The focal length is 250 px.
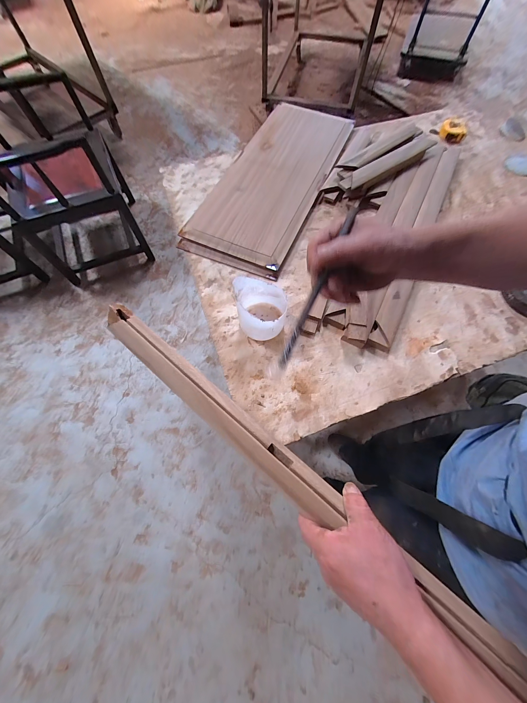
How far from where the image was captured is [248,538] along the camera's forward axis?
1014mm

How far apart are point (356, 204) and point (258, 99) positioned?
2.024m

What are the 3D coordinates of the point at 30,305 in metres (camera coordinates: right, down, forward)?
(-1.274, -0.252, 1.378)

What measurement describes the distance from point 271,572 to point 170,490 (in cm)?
51.4

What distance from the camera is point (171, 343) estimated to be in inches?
51.53

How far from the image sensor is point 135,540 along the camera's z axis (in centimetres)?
100.5

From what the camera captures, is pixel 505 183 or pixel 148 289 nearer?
pixel 505 183

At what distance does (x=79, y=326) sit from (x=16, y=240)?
625 millimetres

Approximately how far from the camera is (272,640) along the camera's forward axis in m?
0.900

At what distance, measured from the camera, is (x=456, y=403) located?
1.183 m

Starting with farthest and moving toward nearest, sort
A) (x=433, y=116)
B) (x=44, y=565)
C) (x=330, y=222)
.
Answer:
(x=44, y=565) > (x=433, y=116) > (x=330, y=222)

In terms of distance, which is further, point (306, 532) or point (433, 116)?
point (433, 116)

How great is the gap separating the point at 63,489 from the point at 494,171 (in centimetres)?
191.7

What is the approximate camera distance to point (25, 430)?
1.144 m

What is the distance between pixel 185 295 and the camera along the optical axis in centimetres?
141.1

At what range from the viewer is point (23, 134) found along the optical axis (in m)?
1.707

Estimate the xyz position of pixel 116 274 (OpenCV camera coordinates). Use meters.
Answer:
(-0.848, -0.447, 1.456)

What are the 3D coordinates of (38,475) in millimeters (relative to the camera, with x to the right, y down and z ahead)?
(-960, 529, 1073)

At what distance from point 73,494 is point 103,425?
286mm

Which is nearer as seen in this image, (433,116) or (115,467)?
(433,116)

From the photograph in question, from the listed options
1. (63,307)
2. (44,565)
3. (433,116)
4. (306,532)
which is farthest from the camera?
(63,307)

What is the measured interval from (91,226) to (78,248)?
0.598 feet

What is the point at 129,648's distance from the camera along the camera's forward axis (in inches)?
35.01
